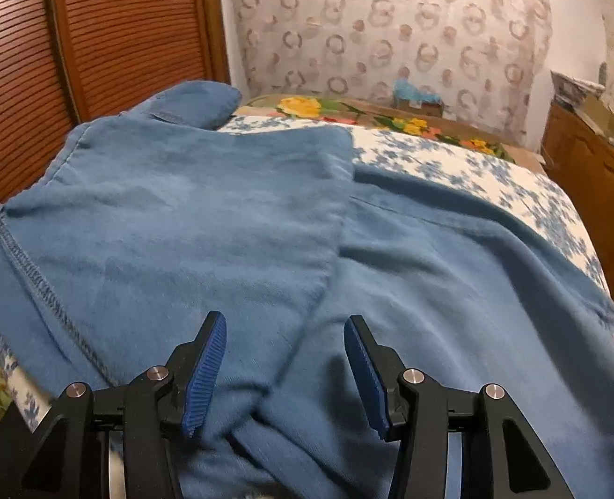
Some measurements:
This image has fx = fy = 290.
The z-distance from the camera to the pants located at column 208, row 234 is 18.5 centimetres.
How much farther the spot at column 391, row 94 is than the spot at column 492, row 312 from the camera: 159.9 centimetres.
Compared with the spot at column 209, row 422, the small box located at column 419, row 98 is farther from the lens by 148.0 centimetres.
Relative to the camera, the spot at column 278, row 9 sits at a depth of 152.3 centimetres.
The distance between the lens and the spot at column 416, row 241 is 18.9 centimetres.
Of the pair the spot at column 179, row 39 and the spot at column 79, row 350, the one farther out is the spot at column 179, row 39.
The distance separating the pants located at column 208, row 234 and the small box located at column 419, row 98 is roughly 186.6 centimetres.
